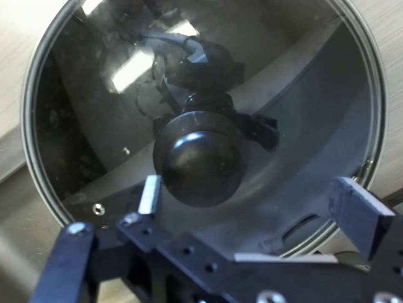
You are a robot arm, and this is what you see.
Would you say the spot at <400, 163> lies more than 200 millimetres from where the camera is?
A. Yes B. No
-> A. Yes
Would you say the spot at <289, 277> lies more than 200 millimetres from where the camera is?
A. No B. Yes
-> A. No
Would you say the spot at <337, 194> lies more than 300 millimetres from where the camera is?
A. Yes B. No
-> B. No
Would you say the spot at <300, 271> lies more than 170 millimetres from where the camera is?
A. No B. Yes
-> A. No
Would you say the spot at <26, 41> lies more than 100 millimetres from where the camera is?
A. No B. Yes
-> B. Yes
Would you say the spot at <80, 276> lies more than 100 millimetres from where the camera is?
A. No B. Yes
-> A. No
